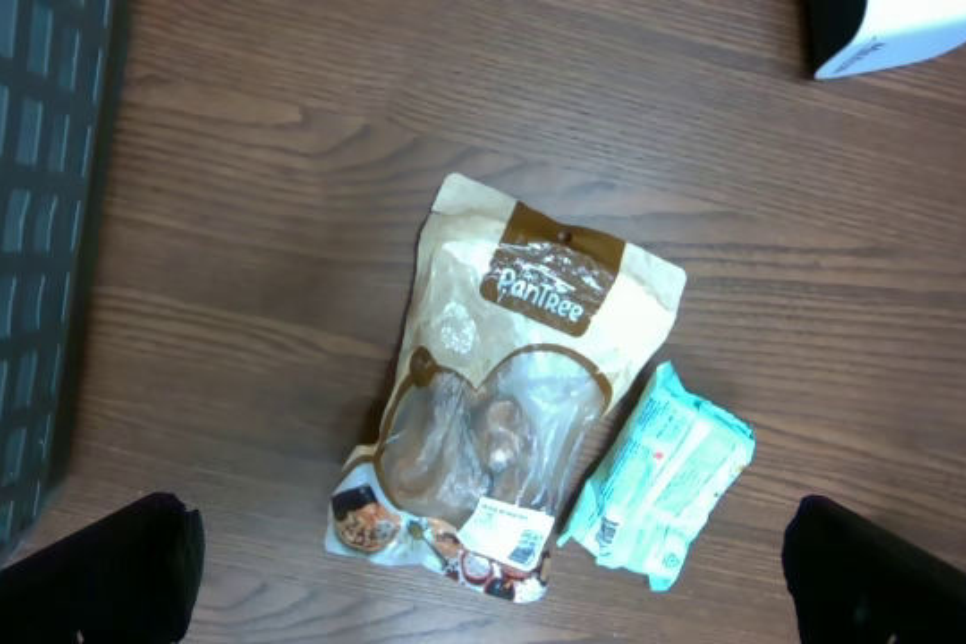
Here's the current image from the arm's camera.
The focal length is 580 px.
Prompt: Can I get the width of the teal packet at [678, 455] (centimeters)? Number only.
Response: 7.0

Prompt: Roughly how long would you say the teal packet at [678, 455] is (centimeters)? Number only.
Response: 11.5

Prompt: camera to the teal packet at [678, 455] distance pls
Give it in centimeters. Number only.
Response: 33.7

